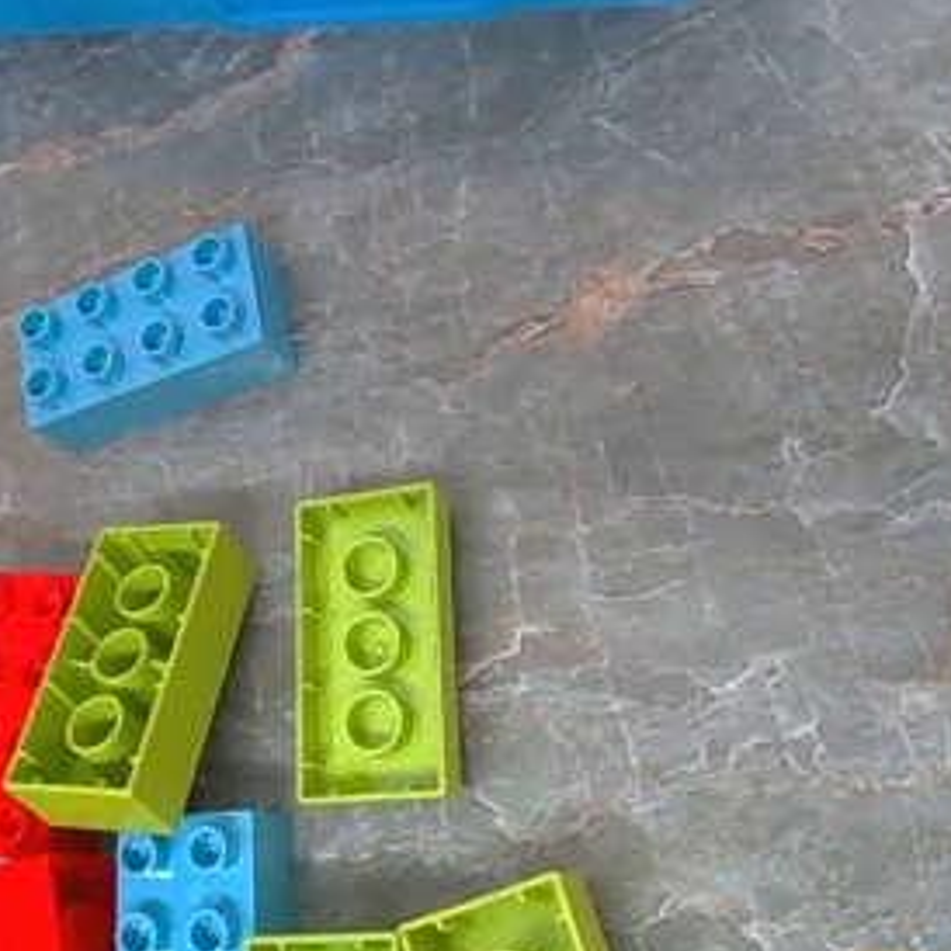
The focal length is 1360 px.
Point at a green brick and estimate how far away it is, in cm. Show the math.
Pixel: (376, 588)
Edges: (366, 493), (381, 798)
Span in pixels = √((381 − 366)² + (798 − 493)²) = 305 px
Physical span ≈ 6.3 cm
Depth = focal length × physical span / span in pixels = 1360 × 6.3 / 305 = 28.1 cm
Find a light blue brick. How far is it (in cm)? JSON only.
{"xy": [206, 886], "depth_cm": 27.1}
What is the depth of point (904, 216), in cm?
26.6
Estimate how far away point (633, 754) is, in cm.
26.0
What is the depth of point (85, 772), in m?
0.284
